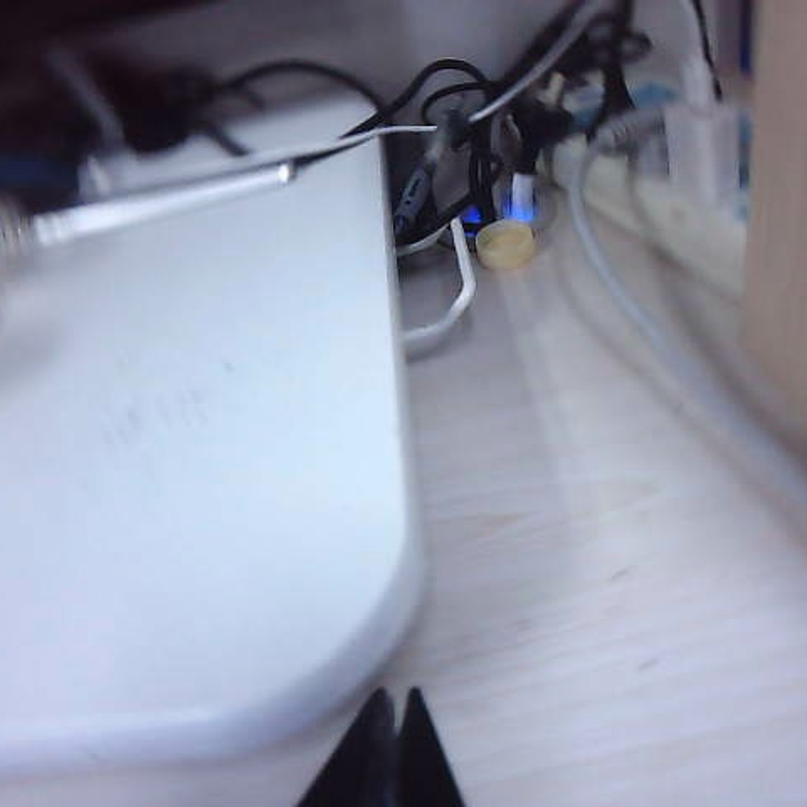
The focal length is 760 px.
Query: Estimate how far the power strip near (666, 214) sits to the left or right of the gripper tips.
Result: Roughly 98 mm right for the power strip near (666, 214).
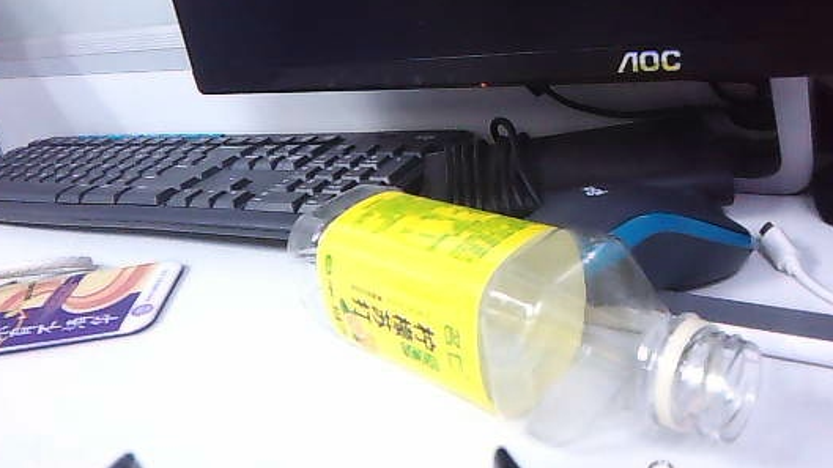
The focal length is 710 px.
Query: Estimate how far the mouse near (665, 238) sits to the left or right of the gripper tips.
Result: Roughly 110 mm right for the mouse near (665, 238).
